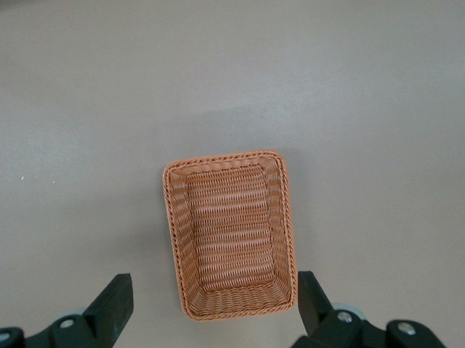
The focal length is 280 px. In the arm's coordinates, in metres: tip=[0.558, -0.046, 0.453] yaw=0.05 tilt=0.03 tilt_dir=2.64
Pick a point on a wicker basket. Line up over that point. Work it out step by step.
Wicker basket: pixel (227, 201)
Spot straight below the gripper: (232, 182)
Offset right in the image ≈ -0.013 m
Offset up in the image ≈ -0.040 m
Image right, in the arm's axes = (cos(yaw), sin(yaw)) = (cos(0.05), sin(0.05)) = (0.999, 0.050)
Image up, in the arm's axes = (-sin(yaw), cos(yaw)) = (-0.050, 0.999)
Move = offset right · image right + offset up · image up = -0.013 · (0.999, 0.050) + (-0.040) · (-0.050, 0.999) = (-0.011, -0.041) m
Target = tip + move = (0.558, -0.046) + (-0.011, -0.041) = (0.547, -0.087) m
Length of the move = √((-0.011)² + (-0.041)²) = 0.042 m
Lined up before moving (within 0.02 m)? 0.042 ≥ 0.02, so no
